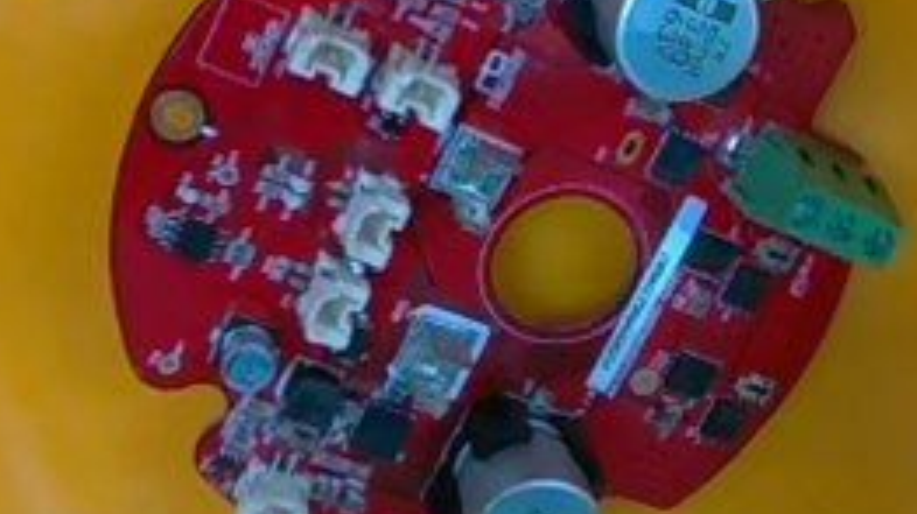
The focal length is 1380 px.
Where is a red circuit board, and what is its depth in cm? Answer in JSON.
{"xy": [267, 173], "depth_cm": 15.8}
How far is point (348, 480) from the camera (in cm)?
17.2
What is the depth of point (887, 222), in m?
0.16
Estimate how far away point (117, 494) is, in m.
0.18
